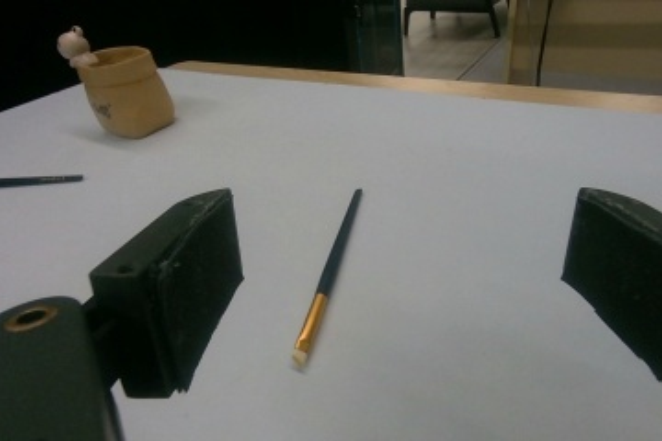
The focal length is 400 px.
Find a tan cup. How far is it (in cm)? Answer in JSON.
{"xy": [129, 100], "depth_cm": 40.3}
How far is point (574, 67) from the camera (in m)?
1.413
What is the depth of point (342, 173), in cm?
33.0
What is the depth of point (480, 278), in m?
0.223
